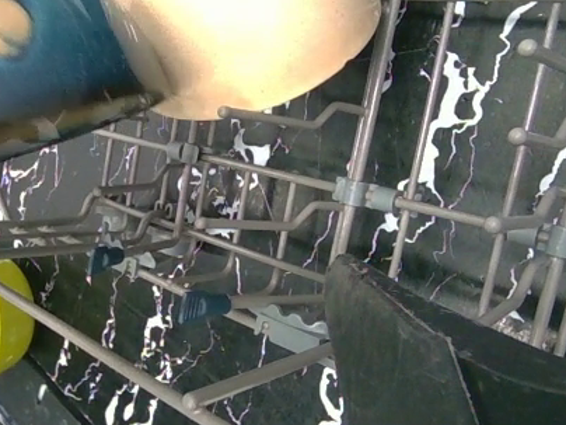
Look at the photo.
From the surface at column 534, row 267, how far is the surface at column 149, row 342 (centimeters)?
26.1

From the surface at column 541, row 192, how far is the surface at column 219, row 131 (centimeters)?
18.0

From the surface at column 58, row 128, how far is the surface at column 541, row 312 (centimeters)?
19.2

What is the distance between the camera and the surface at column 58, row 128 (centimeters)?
16.2

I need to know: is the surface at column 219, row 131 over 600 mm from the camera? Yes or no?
no

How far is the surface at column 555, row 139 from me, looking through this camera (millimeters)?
274

